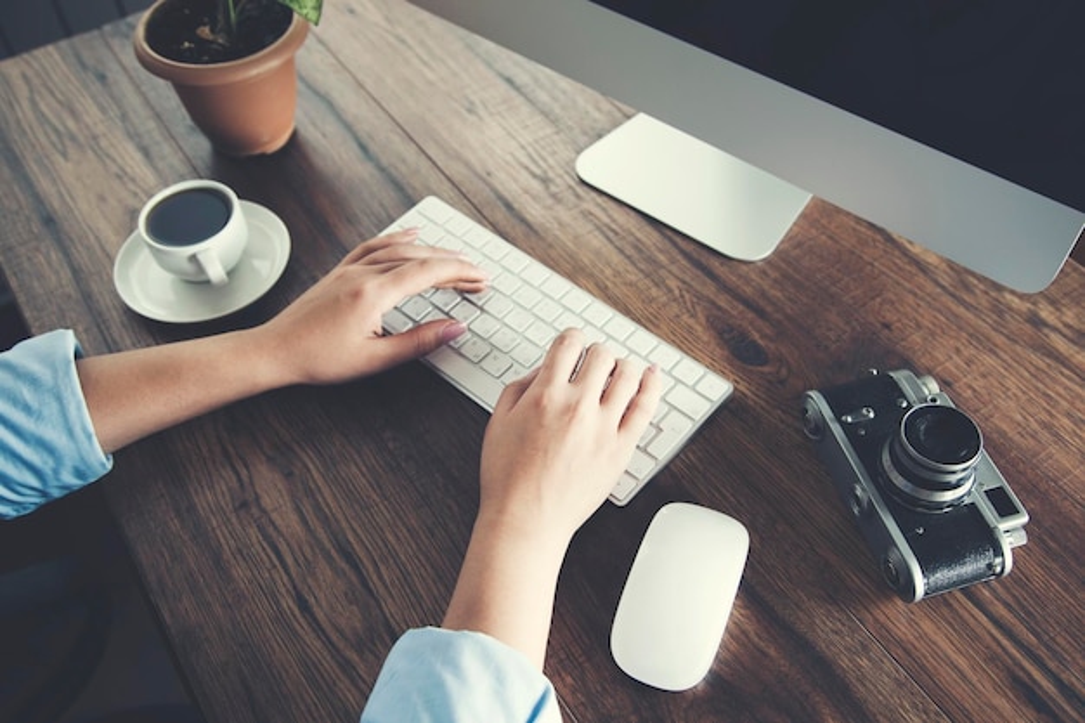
The white mouse measures 6 cm across.
The white coffee cup is roughly 7 cm across.
The object referred to as the white saucer is roughly 12 cm long.
The z-distance from the camera to the vintage camera is 71 cm.
